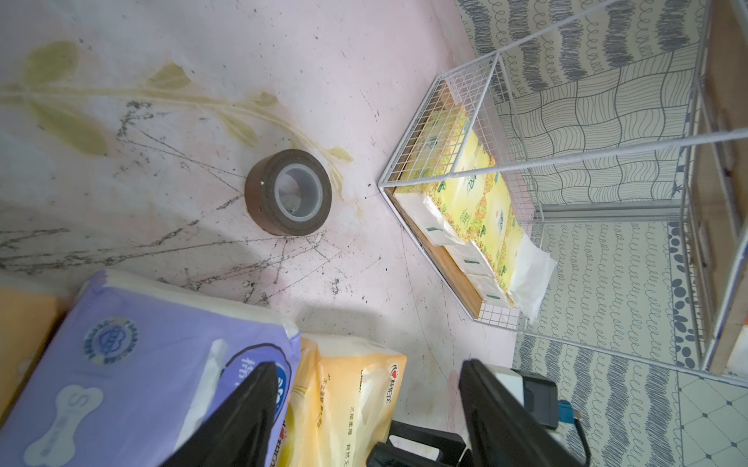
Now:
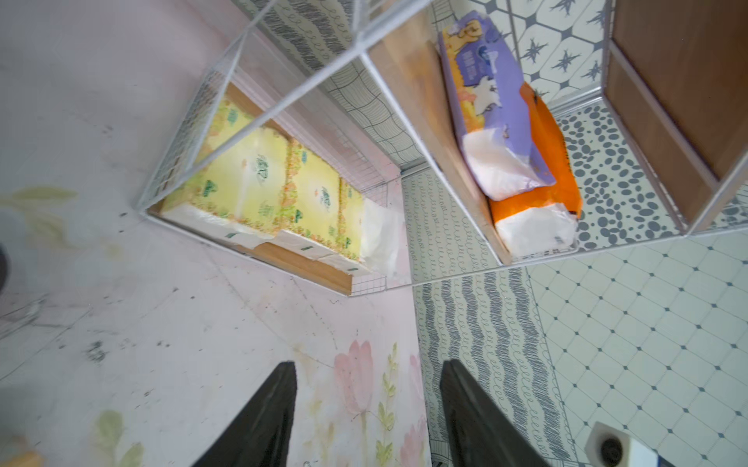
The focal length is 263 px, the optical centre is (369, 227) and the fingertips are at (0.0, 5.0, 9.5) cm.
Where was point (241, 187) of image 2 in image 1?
[456, 191]
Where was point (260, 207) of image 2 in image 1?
[462, 213]
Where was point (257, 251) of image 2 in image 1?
[433, 249]
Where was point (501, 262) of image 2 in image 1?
[708, 368]
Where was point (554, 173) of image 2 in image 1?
out of view
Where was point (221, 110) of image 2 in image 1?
[461, 119]
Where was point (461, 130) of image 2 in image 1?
out of view
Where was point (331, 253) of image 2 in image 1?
[488, 275]
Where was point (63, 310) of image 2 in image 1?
[329, 246]
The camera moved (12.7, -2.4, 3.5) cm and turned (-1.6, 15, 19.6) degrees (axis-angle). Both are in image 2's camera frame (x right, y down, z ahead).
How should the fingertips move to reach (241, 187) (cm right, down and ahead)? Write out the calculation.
Same point in image 1: (456, 191)
Lens distortion: small
Without the rotation = (456, 191) rotated by (1.6, -15, -19.6) degrees = (368, 171)
Parallax in x = 368 - 241 = 127 px
Pixels from centre = 368 - 369 = -1 px
Depth = (focal length * move right - pixels from centre * move ahead) / parallax = (263 * 12.7 - (-1) * 3.5) / 127 = (3340.1 - (-3.5)) / 127 = 3343.6 / 127 = 26.3 cm
Right of the camera ~ -12.8 cm
Down from the camera ~ -3.7 cm
Offset = (right, down, depth) - fingertips = (-12.8, -3.7, 26.3) - (0.0, 5.0, 9.5) = (-12.8, -8.7, 16.8) cm
If I closed now, would that point be between the fingertips? no
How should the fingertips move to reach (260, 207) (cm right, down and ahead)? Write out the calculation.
Same point in image 1: (462, 213)
Lens distortion: small
Without the rotation = (462, 213) rotated by (1.6, -15, -19.6) degrees = (380, 189)
Parallax in x = 380 - 260 = 120 px
Pixels from centre = 380 - 369 = 11 px
Depth = (focal length * move right - pixels from centre * move ahead) / parallax = (263 * 12.7 - 11 * 3.5) / 120 = (3340.1 - 38.5) / 120 = 3301.6 / 120 = 27.5 cm
Right of the camera = (x - centre x) * depth / focal length = (260 - 369) * 27.5 / 263 = -11.4 cm
Down from the camera = (y - centre y) * depth / focal length = (207 - 227) * 27.5 / 263 = -2.1 cm
Offset = (right, down, depth) - fingertips = (-11.4, -2.1, 27.5) - (0.0, 5.0, 9.5) = (-11.4, -7.1, 18.0) cm
If I closed now, would that point be between the fingertips? no
